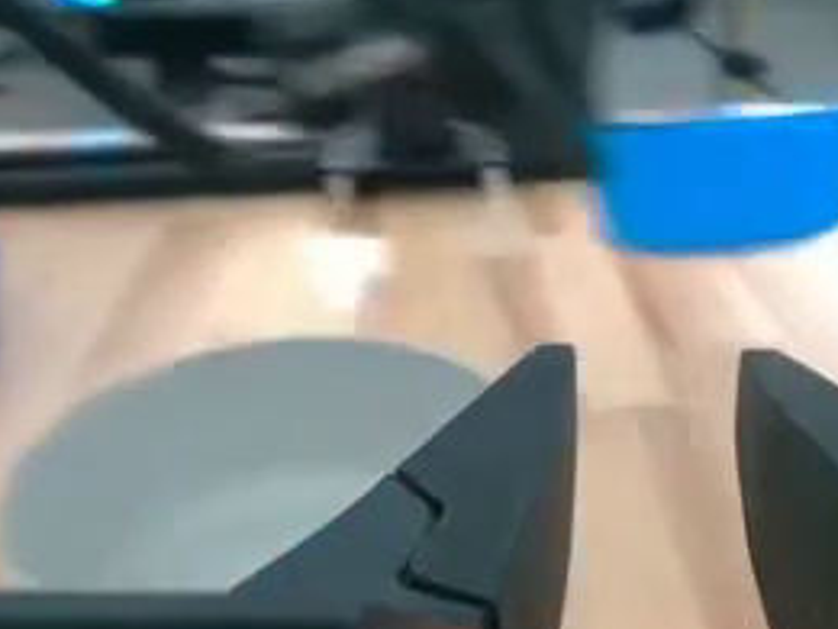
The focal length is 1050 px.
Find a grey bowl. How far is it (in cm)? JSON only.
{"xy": [224, 453], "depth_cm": 38.6}
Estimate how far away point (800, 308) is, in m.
0.552
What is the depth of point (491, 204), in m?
0.696
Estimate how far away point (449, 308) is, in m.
0.550
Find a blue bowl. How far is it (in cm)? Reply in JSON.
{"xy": [726, 182], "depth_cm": 35.0}
